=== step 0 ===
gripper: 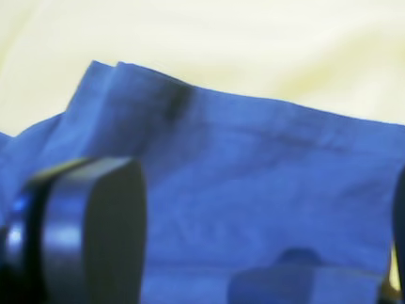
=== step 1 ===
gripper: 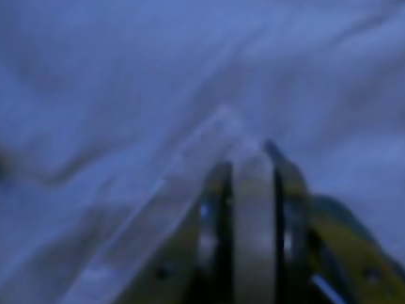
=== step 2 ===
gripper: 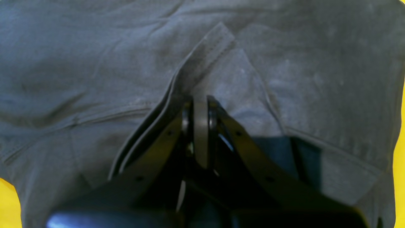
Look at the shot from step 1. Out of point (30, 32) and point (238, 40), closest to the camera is point (238, 40).
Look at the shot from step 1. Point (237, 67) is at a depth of 156 mm.
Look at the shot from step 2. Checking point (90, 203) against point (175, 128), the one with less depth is point (90, 203).
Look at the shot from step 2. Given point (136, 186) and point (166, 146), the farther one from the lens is point (166, 146).
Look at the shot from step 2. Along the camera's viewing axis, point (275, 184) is 56 mm out.
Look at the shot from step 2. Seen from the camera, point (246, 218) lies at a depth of 38 mm.
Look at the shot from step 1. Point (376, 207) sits 124 mm from the camera.
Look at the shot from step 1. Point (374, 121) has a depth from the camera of 134 mm.
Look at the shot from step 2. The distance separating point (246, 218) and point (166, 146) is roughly 46 mm.
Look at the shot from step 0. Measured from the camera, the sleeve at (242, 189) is 209 mm away.
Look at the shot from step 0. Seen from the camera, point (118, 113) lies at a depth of 230 mm.
